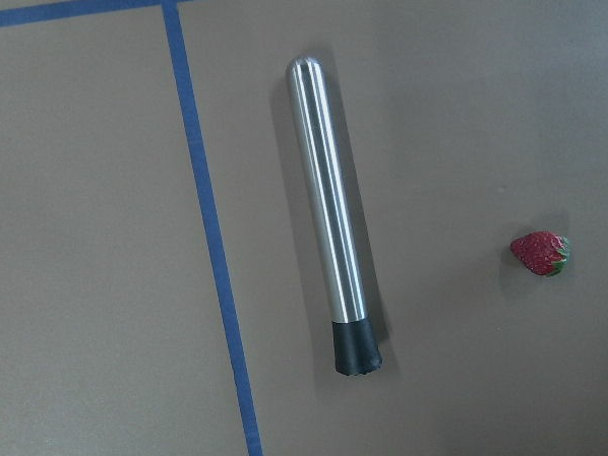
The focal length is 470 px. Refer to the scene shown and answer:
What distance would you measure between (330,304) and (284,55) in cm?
16.7

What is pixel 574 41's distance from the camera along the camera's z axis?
1.082 ft

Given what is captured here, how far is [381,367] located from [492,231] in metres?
0.125

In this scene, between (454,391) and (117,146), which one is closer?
(117,146)

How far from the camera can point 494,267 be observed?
338mm

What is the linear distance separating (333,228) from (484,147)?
123mm

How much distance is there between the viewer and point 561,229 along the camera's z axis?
0.341m

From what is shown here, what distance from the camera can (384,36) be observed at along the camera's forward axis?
0.317 m

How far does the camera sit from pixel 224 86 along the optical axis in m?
0.310

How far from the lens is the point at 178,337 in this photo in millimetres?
320

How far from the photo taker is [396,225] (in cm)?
32.9

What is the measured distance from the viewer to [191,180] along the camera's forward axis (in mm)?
313

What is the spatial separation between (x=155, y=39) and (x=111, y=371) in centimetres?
22.0

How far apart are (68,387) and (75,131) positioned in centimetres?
16.9

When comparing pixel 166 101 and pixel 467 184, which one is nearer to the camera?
pixel 166 101

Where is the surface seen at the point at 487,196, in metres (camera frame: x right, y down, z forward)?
(0.130, -0.022, 0.333)

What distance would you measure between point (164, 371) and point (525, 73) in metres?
0.322

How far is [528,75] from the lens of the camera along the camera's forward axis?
12.94 inches

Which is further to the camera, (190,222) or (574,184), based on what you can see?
(574,184)

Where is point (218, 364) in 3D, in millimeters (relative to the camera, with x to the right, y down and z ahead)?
(-59, 94, 325)

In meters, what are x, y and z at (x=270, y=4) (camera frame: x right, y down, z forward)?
(-0.021, -0.145, 0.308)
